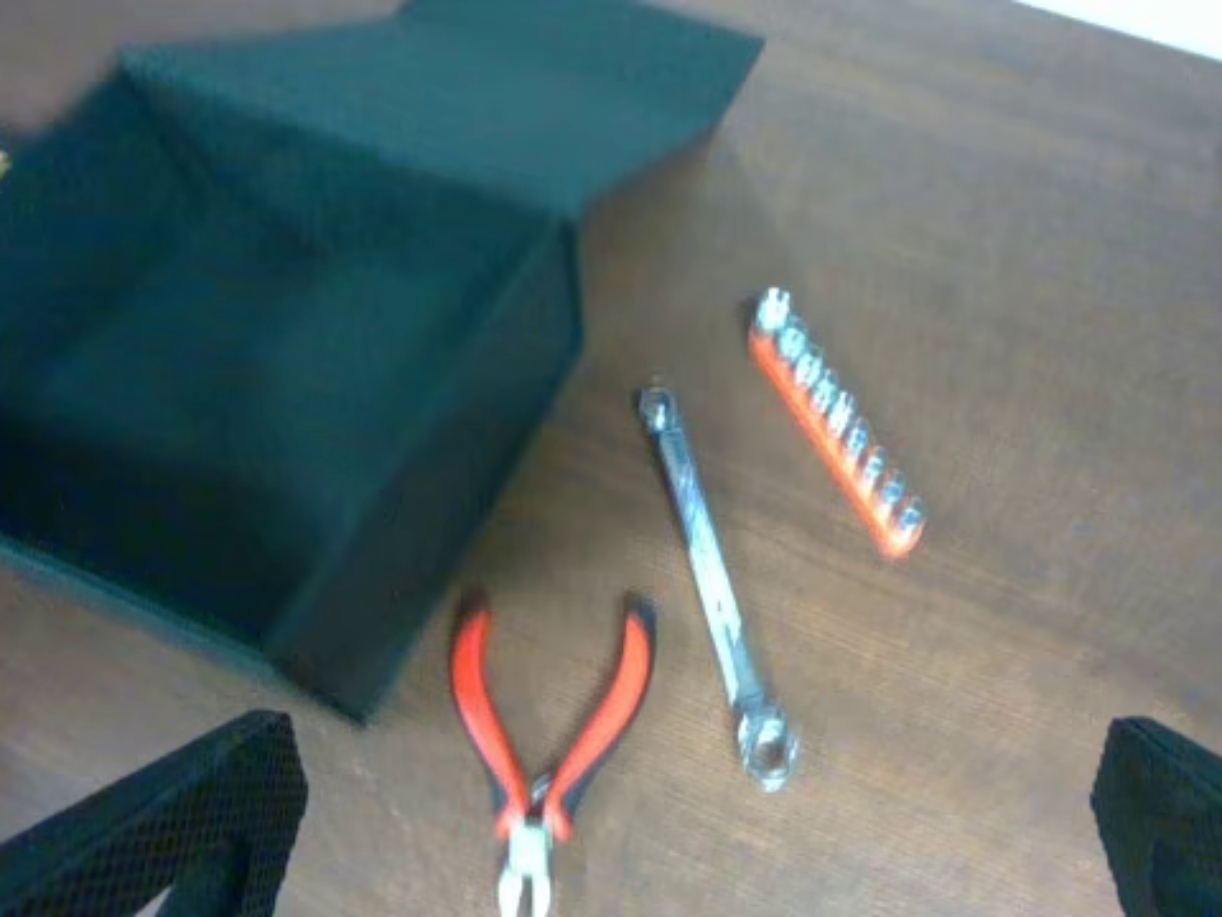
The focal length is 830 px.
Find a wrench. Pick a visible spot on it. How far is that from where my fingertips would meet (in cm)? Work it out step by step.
Where the fingertips would meet: pixel (696, 759), depth ≈ 9.5 cm
Wrench: pixel (770, 742), depth ≈ 29.0 cm
Ahead = object depth - fingertip depth = 29.0 - 9.5 = 19.5 cm
Right of the fingertips ≈ 2.6 cm
Down from the fingertips ≈ 6.6 cm
Straight-line distance = √(ahead² + right² + down²) = √(19.5² + 2.6² + 6.6²) = 20.8 cm
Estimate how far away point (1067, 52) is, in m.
0.495
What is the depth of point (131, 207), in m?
0.348
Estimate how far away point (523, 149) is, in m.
0.331
